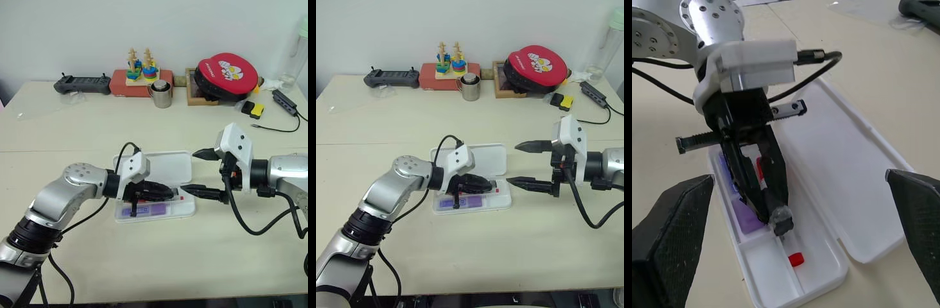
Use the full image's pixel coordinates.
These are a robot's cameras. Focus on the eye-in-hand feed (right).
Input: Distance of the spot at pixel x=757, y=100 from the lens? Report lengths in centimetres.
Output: 19.9 centimetres
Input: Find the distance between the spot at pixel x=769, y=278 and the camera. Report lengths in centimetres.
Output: 22.2 centimetres
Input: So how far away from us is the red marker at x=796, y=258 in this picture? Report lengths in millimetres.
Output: 225 millimetres
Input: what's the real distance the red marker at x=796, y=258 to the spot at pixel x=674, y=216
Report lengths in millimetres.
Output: 180 millimetres
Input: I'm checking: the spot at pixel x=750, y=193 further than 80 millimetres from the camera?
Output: yes
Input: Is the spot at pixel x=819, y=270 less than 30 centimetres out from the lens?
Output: yes
